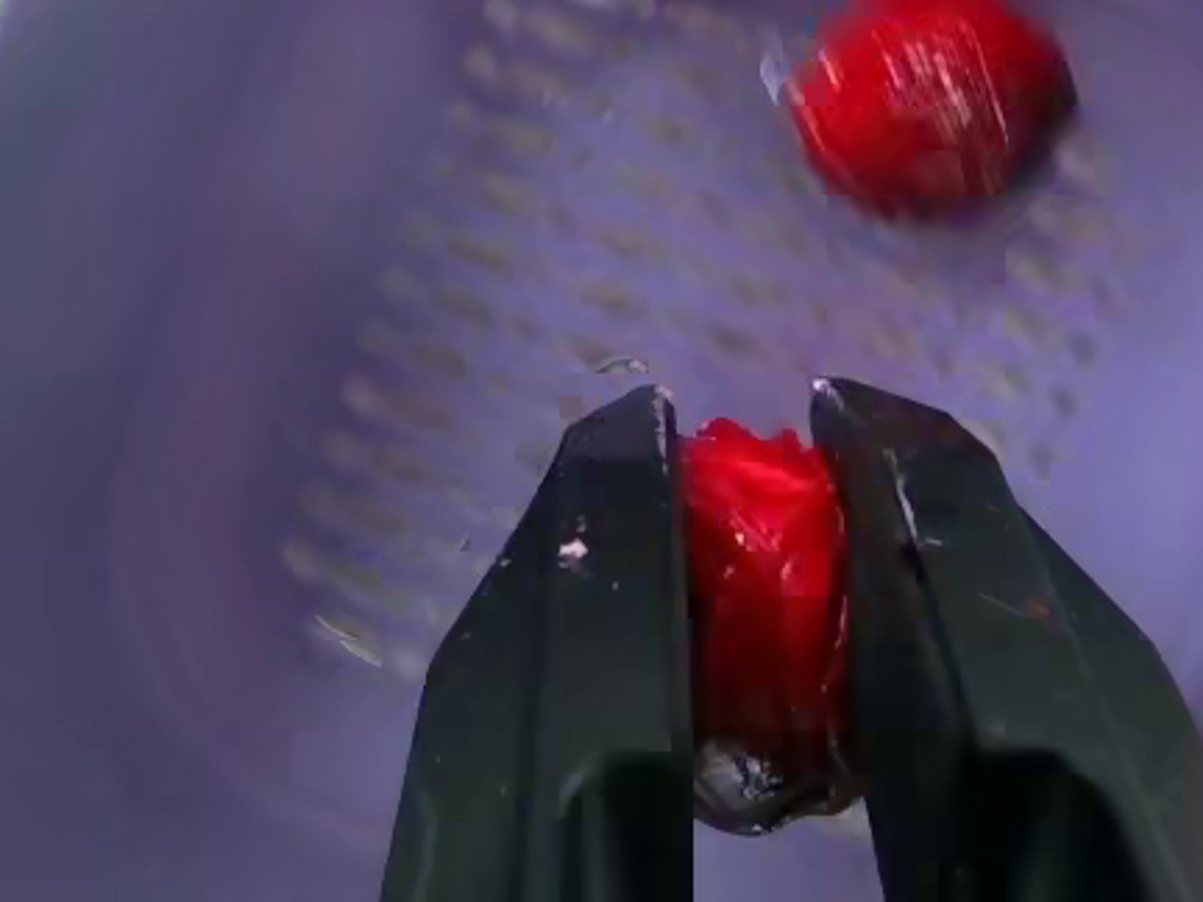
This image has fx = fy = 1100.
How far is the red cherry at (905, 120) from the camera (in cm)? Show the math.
Actual size ≈ 3.3 cm
Opposite edges: (845, 192), (1004, 3)
Apparent size = √((1004 - 845)² + (192 - 3)²) = 247 px
Distance = focal length × actual size / apparent size = 1100 × 3.3 / 247 = 14.7 cm
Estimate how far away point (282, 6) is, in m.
0.160
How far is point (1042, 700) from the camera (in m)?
0.059
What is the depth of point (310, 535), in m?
0.164
